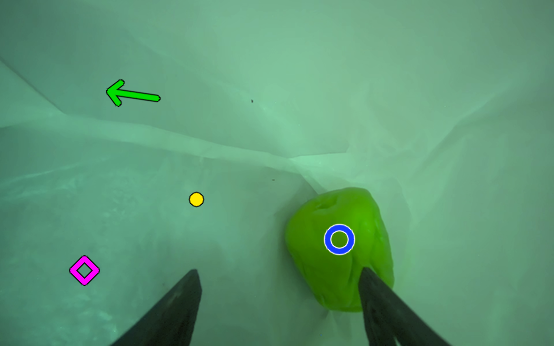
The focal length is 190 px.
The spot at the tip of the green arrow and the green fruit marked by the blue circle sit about 18.0 centimetres from each other.
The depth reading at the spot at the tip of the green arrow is 13.4 centimetres.
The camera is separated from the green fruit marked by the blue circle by 12.2 centimetres.
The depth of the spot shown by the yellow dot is 13.7 centimetres.
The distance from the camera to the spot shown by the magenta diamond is 10.0 centimetres.
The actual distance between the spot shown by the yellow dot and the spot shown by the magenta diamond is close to 6.3 centimetres.
